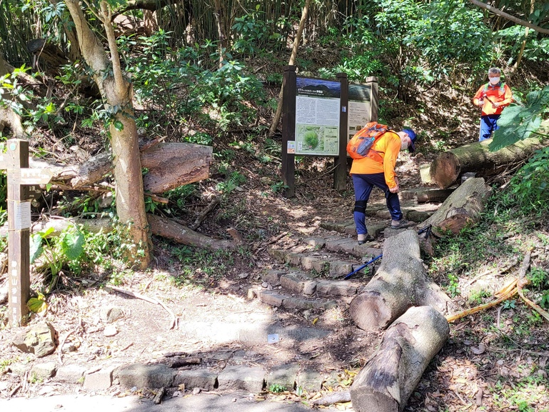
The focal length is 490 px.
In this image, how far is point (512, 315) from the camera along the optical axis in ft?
14.1

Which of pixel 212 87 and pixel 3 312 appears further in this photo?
pixel 212 87

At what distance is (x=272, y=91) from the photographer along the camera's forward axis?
10984mm

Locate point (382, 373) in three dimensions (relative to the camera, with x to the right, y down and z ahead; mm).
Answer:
(723, 1125, 3263)

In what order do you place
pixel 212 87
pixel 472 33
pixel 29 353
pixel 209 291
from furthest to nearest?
pixel 472 33 → pixel 212 87 → pixel 209 291 → pixel 29 353

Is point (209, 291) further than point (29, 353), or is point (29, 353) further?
point (209, 291)

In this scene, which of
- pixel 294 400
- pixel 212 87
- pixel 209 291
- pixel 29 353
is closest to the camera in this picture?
pixel 294 400

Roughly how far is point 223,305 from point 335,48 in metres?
8.78

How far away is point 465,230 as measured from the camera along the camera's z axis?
18.0 ft

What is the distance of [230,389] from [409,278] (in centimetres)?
194

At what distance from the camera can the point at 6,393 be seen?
13.9 feet

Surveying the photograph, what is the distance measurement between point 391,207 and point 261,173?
313 cm

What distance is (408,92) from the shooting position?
12414 millimetres

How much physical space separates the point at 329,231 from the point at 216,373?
11.1ft

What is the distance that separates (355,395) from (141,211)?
3.84 metres

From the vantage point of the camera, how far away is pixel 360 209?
612cm

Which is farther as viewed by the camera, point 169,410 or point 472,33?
point 472,33

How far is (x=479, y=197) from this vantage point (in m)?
5.74

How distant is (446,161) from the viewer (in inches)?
263

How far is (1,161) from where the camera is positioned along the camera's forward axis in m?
5.31

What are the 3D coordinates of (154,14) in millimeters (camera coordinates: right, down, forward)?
(-2698, -4305, 10939)

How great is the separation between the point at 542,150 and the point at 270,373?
12.7ft

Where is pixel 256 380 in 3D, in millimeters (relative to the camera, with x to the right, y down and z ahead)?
(-143, 1402, 3898)
